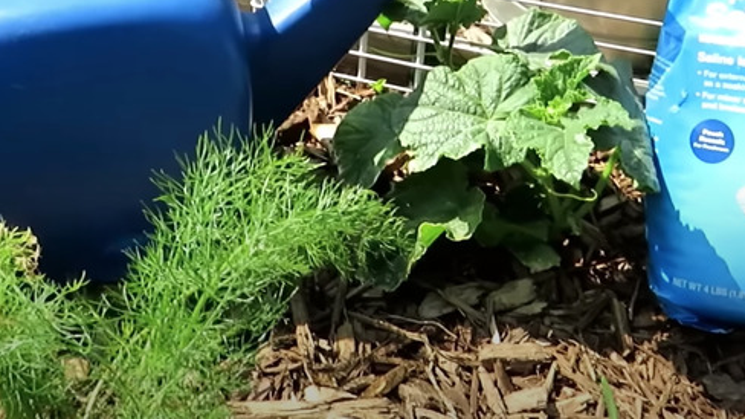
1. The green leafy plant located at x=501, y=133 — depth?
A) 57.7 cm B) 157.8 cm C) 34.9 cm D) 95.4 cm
D
